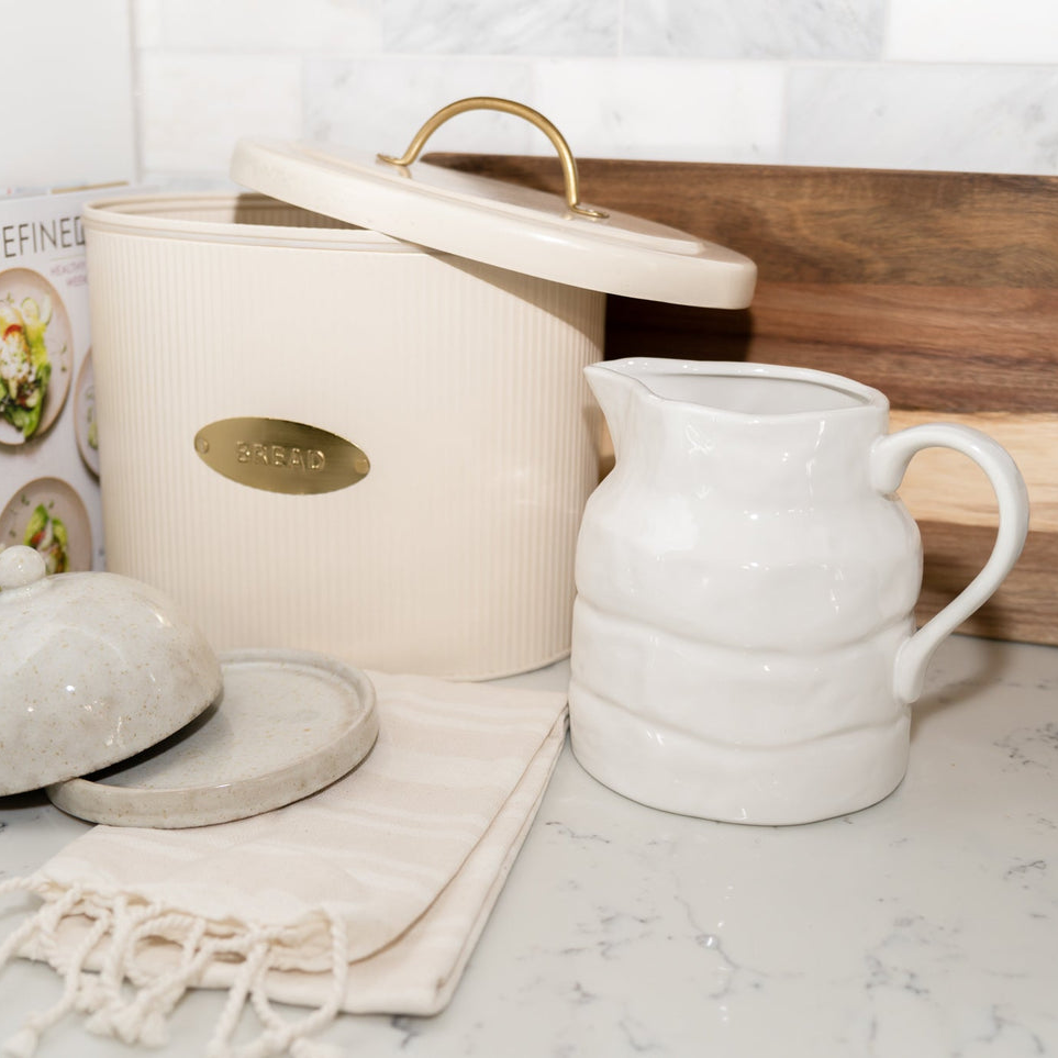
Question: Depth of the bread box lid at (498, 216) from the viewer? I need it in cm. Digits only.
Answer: 90.6

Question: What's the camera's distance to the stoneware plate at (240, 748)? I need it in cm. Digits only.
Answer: 88.0

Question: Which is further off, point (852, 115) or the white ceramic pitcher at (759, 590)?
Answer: point (852, 115)

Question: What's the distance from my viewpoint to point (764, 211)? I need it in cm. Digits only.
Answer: 109.4

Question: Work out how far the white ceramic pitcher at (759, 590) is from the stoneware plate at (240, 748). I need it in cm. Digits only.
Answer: 26.2

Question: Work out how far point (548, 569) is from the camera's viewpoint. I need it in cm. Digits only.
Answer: 100.5

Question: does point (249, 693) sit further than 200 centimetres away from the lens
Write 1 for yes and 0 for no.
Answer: 0

